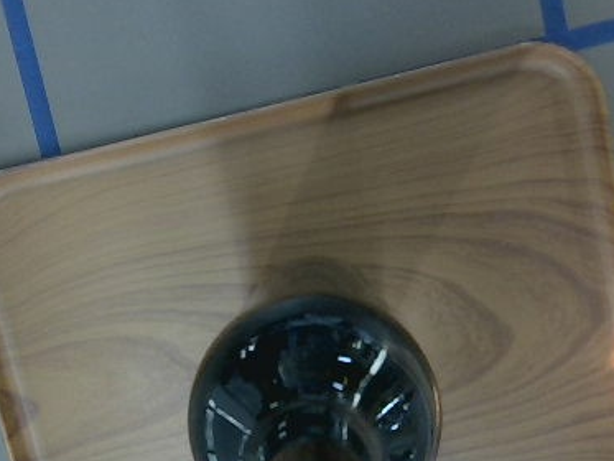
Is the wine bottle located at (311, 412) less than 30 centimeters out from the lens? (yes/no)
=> yes
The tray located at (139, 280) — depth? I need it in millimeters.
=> around 366 millimeters
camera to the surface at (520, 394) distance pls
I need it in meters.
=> around 0.361 meters
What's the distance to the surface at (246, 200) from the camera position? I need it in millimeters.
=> around 363 millimeters
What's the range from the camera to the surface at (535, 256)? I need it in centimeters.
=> around 35.8 centimeters
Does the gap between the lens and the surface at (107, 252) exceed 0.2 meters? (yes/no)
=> yes
